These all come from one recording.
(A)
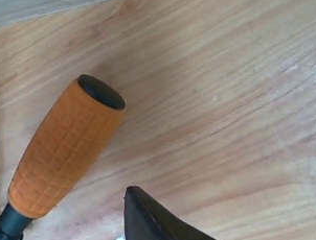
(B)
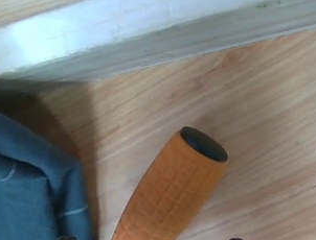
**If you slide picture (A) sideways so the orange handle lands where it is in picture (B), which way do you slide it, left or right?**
Right

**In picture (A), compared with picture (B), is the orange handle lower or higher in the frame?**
Higher

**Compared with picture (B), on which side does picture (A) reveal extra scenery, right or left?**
Right

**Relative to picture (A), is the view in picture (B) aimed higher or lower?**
Higher

